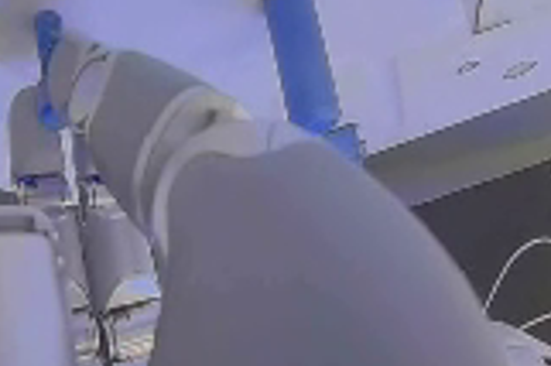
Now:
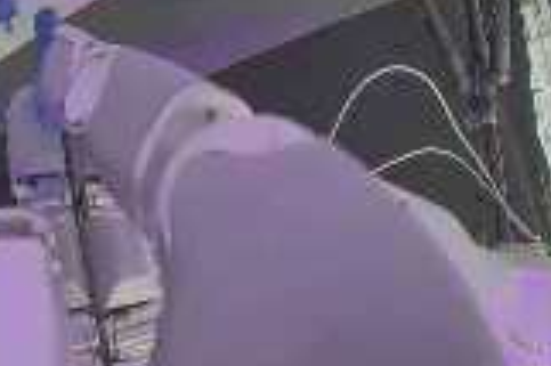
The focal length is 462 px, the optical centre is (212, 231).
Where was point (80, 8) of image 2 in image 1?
hidden
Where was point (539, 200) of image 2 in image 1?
out of view
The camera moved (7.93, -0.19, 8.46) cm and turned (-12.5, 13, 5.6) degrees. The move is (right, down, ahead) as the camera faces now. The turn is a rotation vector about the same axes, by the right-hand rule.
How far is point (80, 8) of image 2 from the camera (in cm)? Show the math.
Match in image 1: hidden, so can't triangulate
Depth by eye ~ 30.6 cm
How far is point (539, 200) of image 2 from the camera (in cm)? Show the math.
Match in image 1: out of view, so can't triangulate
Depth by eye ~ 128.9 cm
